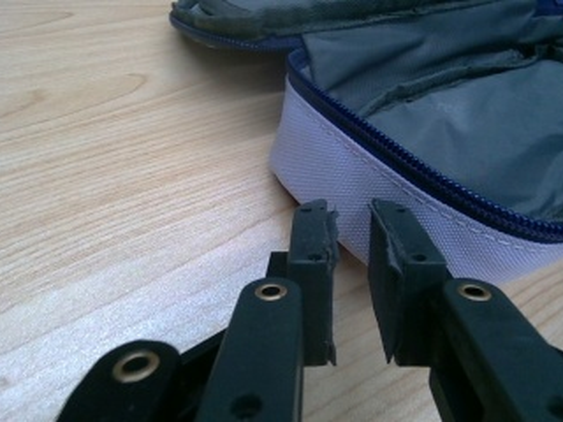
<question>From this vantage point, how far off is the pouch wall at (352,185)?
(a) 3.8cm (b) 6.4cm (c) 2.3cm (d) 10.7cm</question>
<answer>d</answer>
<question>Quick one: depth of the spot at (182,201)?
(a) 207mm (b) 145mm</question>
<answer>b</answer>
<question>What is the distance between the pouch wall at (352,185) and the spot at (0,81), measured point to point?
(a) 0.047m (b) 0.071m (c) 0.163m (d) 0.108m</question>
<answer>c</answer>
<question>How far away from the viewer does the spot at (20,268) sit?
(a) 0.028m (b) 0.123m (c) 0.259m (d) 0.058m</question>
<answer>b</answer>
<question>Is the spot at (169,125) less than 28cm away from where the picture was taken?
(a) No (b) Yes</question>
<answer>b</answer>
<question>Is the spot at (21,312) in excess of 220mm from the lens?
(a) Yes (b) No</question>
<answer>b</answer>
